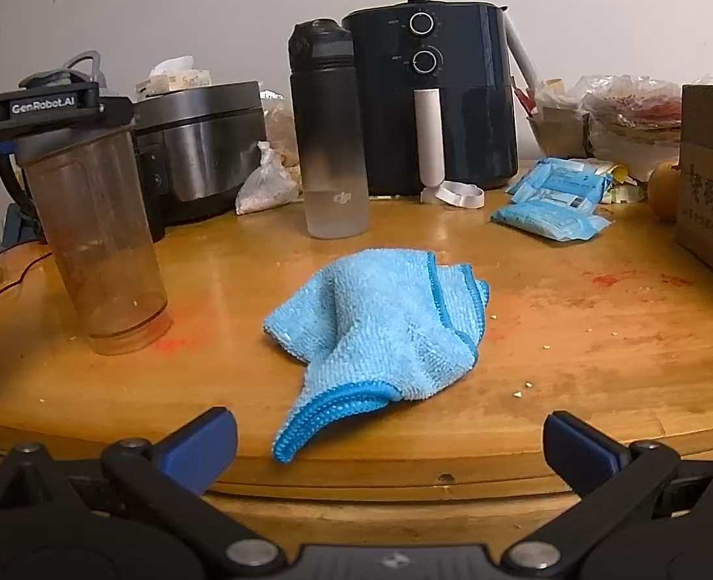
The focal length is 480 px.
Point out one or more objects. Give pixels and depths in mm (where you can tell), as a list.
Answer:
- dark air fryer (434, 100): 595 mm
- black-topped water bottle (331, 133)
- container (98, 243): 303 mm
- wooden table (590, 327): 296 mm
- rice cooker (201, 152): 676 mm
- crumpled blue cloth (383, 334): 217 mm

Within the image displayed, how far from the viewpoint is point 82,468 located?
0.279ft

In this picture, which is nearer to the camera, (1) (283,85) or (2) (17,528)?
(2) (17,528)

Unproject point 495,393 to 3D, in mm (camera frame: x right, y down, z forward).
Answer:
(74, 55, 247)

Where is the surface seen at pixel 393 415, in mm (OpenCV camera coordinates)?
(18, 64, 240)

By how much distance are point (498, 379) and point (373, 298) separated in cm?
8.7

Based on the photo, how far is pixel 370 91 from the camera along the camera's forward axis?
664 mm

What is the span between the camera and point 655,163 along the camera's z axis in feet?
1.722

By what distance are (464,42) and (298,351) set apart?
0.542 meters

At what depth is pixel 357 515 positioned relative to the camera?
212mm

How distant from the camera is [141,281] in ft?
1.101

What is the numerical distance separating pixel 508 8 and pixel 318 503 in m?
1.099

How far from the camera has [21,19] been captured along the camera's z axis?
1.083 metres

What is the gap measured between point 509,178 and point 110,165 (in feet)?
1.919

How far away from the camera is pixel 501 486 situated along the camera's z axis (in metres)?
0.204

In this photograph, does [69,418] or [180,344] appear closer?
[69,418]

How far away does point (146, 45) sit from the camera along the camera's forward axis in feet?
3.566

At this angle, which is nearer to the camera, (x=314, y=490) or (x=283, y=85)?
(x=314, y=490)
